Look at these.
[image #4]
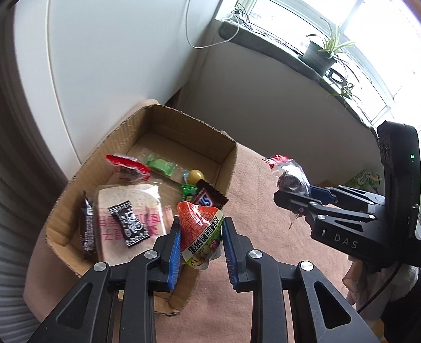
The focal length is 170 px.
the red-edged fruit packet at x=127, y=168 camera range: 7.3 inches
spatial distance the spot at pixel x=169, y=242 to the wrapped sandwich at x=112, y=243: 4.3 inches
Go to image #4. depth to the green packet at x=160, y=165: 10.1 inches
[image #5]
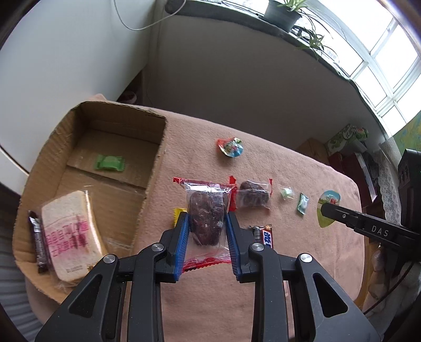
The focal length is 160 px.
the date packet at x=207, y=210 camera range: 4.5 inches
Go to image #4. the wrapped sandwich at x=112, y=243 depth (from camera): 5.9 inches
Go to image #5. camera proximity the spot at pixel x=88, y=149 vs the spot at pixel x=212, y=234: the spot at pixel x=212, y=234
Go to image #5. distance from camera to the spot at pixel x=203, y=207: 4.5 inches
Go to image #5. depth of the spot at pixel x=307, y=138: 33.4 inches
